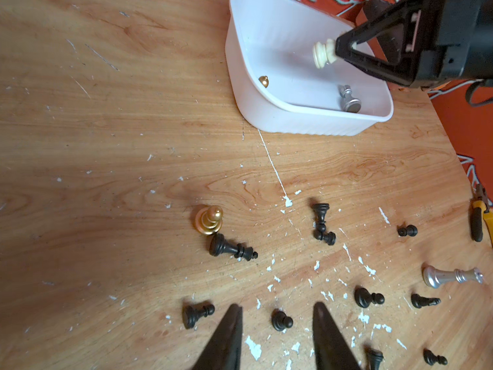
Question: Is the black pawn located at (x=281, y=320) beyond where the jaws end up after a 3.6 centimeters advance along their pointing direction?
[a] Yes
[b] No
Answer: [a] Yes

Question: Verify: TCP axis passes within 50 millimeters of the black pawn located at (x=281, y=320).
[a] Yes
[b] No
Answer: [b] No

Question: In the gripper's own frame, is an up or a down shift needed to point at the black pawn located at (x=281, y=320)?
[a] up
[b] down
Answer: [b] down

